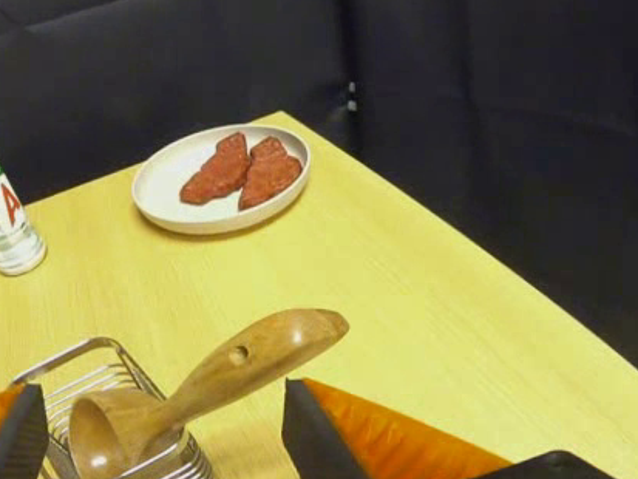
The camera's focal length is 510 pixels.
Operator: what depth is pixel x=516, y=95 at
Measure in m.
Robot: About 0.762 metres from the camera.
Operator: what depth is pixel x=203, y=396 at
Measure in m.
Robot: About 0.178 metres from the camera.
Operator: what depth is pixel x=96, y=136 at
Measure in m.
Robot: About 0.695 metres from the camera.
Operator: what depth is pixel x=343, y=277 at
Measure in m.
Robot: About 0.415 metres from the camera.
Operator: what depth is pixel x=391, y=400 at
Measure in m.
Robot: About 0.314 metres from the camera.
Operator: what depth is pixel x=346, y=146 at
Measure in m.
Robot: About 1.025 metres from the camera.
